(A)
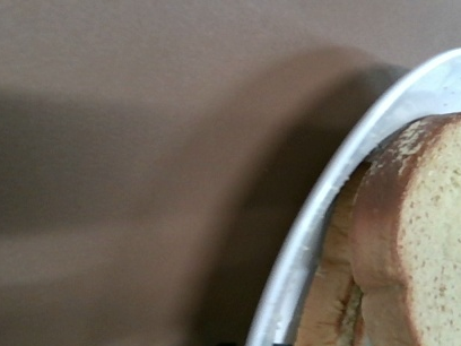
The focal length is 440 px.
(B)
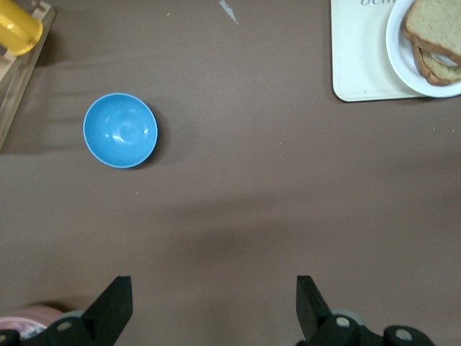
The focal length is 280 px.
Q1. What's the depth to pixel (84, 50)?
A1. 52.6 centimetres.

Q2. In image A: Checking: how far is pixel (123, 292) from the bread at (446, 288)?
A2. 11.5 centimetres.

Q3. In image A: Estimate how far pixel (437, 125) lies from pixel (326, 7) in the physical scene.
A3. 5.8 centimetres.

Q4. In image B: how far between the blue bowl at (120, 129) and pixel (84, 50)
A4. 16.4 centimetres.

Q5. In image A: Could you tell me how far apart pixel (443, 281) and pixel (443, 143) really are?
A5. 5.0 centimetres.

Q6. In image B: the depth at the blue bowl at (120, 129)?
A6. 53.5 centimetres.

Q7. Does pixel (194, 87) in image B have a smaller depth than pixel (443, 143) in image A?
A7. No.

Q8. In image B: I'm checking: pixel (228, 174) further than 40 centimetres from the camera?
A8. Yes.

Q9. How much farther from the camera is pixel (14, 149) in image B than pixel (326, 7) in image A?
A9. 40.8 centimetres.

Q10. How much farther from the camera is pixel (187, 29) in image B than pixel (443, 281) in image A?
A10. 37.3 centimetres.

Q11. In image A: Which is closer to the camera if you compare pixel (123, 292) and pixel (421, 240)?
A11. Pixel (123, 292).

